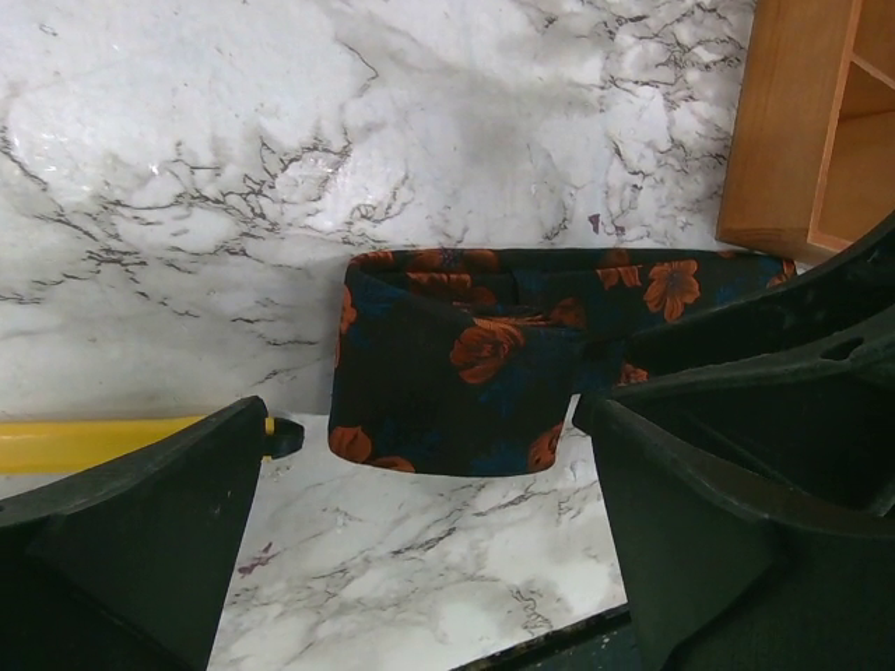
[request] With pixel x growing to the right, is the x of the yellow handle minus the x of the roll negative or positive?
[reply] Negative
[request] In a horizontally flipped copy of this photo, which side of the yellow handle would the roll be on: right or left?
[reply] Left
